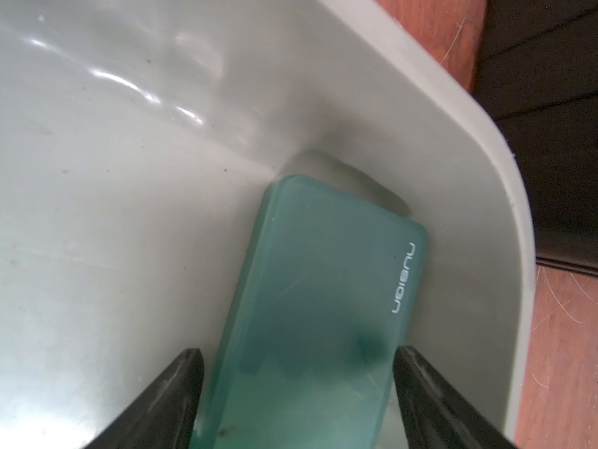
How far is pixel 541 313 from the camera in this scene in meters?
0.227

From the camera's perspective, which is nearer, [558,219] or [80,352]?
[80,352]

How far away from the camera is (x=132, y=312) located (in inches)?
3.41

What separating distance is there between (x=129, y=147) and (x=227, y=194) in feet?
0.108

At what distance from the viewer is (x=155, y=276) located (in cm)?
8.8

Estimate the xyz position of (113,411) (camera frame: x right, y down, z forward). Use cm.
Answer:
(-6.3, 5.9, 8.7)

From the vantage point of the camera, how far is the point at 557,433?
0.263m

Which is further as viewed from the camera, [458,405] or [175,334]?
[175,334]

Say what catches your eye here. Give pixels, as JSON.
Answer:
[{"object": "pencil case", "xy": [315, 311]}]

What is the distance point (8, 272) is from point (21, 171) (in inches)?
1.07

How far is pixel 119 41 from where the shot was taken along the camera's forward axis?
7.8 centimetres

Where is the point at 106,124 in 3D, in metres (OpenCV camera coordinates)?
(-0.060, -0.029, 0.080)

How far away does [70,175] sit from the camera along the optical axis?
0.253ft

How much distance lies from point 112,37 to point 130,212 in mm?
50

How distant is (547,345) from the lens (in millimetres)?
238

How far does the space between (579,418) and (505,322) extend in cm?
37.7

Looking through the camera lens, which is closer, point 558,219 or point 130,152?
point 130,152

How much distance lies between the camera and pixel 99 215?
0.080 m
